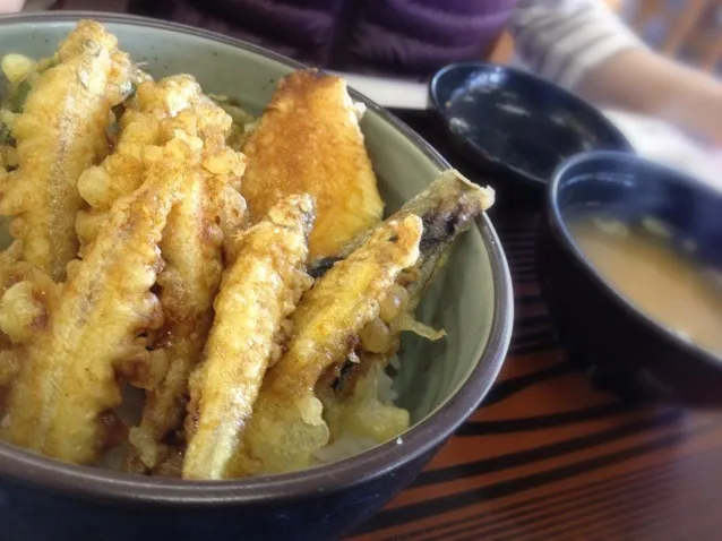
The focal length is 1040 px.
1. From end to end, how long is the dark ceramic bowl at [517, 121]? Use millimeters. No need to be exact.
approximately 101 mm
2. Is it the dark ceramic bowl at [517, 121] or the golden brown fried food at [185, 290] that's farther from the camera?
the dark ceramic bowl
